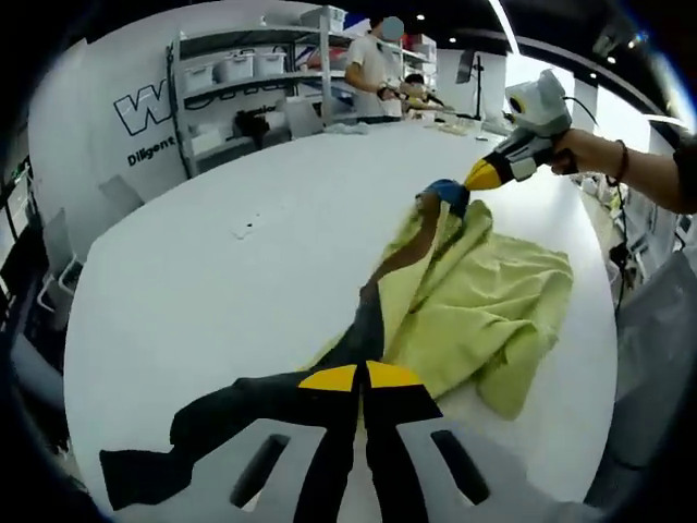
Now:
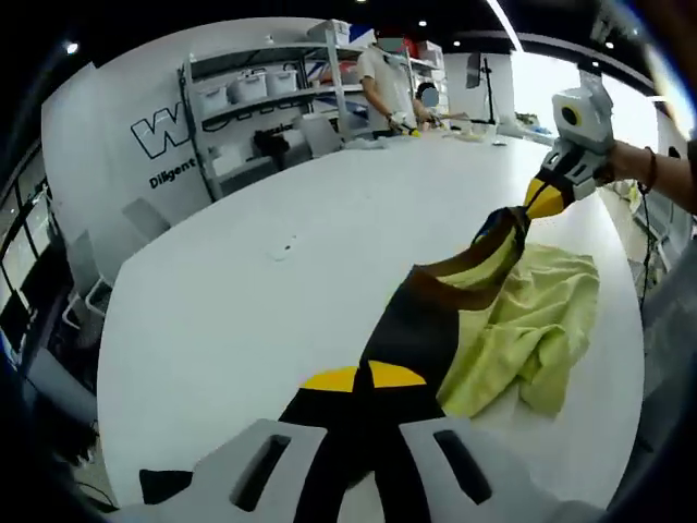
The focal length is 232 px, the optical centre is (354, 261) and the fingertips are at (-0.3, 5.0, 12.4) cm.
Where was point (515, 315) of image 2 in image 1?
[476, 303]
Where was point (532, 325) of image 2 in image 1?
[496, 316]
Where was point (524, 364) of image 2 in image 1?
[491, 357]
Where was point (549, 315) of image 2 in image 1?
[516, 308]
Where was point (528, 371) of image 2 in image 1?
[491, 364]
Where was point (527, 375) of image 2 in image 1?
[489, 369]
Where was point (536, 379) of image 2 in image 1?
[497, 375]
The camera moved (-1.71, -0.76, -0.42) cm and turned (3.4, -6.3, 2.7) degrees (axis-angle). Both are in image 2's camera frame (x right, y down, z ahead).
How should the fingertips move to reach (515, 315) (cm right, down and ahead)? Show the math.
Same point in image 1: (476, 303)
Lens distortion: too large to triangulate
Depth by eye ≈ 19.9 cm
Right of the camera ≈ 17.3 cm
Down from the camera ≈ 5.8 cm
Offset = (right, down, depth) - fingertips = (17.3, 5.8, 19.9) - (-0.3, 5.0, 12.4) = (17.6, 0.8, 7.5) cm
If I closed now, would that point be between the fingertips? no
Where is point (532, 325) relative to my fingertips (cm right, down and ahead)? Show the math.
Same point in image 1: (496, 316)
Lens distortion: too large to triangulate
Depth by eye ≈ 17.9 cm
Right of the camera ≈ 18.3 cm
Down from the camera ≈ 6.6 cm
Offset = (right, down, depth) - fingertips = (18.3, 6.6, 17.9) - (-0.3, 5.0, 12.4) = (18.6, 1.6, 5.5) cm
If I closed now, would that point be between the fingertips? no
